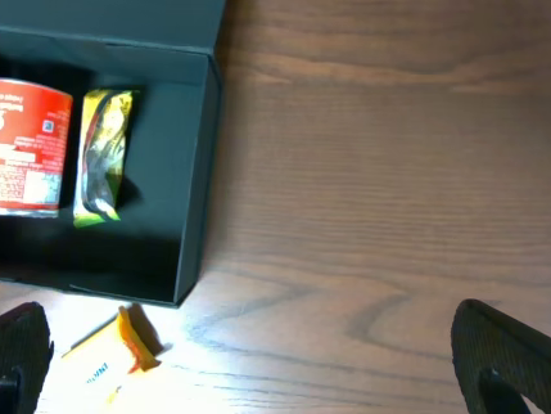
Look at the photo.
If the robot was trying to centre the can at (x=23, y=113), did its aim overshoot to the right?
=> Yes
Suppose the yellow-green snack packet at (x=107, y=103) and the can at (x=23, y=113) swapped spots. In the image, which side of the can at (x=23, y=113) would the yellow-green snack packet at (x=107, y=103) then be on: right or left?
=> Left
If you push the yellow-green snack packet at (x=107, y=103) sideways from its right side, as seen from the camera, does it move toward the gripper or away from the gripper?
=> Away from the gripper
